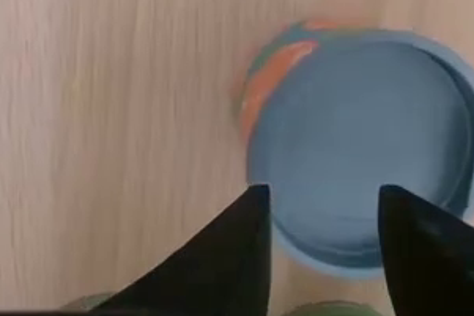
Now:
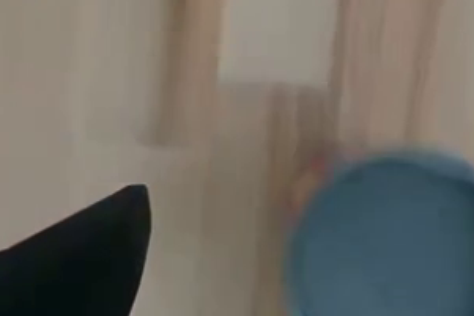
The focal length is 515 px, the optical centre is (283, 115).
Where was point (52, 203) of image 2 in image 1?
out of view
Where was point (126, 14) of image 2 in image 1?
out of view
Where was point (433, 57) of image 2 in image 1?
out of view
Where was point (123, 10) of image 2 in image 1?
out of view
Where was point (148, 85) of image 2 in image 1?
out of view
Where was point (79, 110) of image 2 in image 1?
out of view
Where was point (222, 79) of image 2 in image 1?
out of view
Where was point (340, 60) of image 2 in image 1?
out of view
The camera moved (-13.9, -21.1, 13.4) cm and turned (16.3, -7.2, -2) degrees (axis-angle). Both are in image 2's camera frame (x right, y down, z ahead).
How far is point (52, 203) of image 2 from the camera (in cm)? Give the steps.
Same point in image 1: out of view, so can't triangulate
Depth by eye ≈ 18.6 cm
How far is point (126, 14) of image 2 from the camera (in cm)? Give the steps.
Same point in image 1: out of view, so can't triangulate
Depth by eye ≈ 18.9 cm
